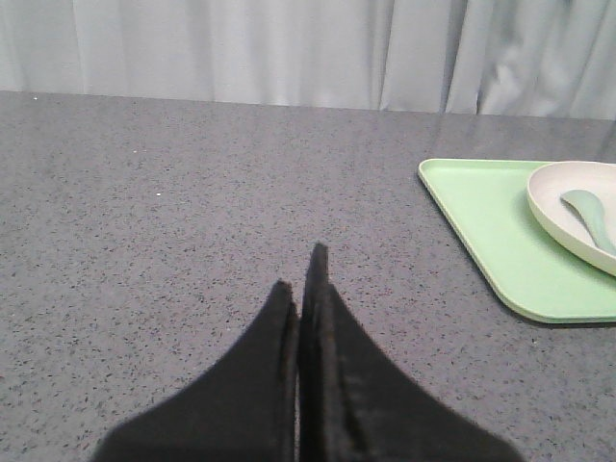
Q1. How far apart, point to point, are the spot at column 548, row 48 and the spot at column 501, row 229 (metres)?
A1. 0.416 m

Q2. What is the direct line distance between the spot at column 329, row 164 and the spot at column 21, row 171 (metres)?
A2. 0.334 m

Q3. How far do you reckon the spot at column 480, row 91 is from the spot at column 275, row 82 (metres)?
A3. 0.333 m

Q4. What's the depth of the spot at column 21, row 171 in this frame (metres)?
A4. 0.496 m

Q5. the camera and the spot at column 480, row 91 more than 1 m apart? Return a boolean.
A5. False

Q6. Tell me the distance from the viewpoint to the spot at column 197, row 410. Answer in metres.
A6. 0.064 m

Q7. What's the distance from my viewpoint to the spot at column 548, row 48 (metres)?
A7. 0.737 m

